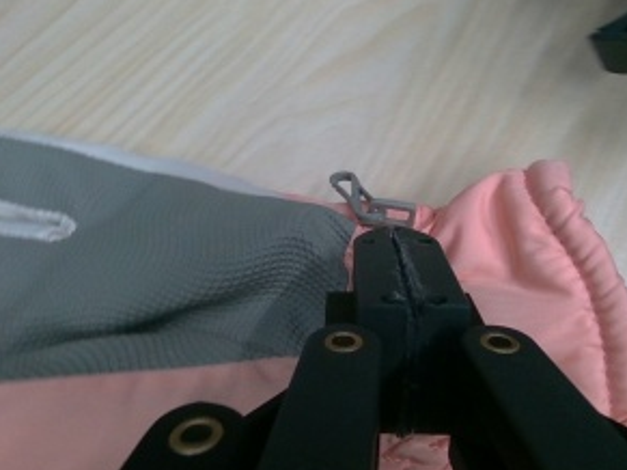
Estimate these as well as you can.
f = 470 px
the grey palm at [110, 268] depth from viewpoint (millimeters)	136
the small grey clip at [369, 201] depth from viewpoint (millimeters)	152
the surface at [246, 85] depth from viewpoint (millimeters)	178
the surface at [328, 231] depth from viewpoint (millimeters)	135
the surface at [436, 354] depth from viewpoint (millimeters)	79
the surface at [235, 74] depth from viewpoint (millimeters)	179
